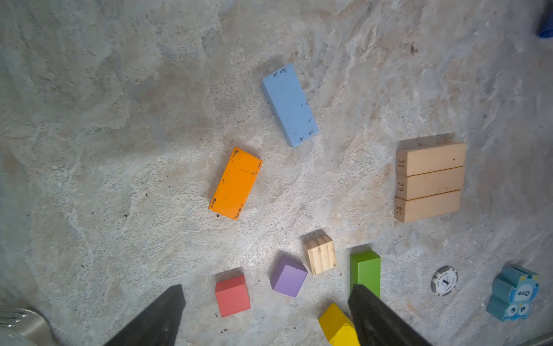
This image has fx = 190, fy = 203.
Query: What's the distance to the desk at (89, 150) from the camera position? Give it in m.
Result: 0.161 m.
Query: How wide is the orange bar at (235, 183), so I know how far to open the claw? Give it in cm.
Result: 2.8 cm.
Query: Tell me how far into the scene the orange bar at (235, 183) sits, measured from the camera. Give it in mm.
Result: 174 mm.
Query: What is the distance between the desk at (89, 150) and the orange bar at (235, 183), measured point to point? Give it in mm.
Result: 123 mm.
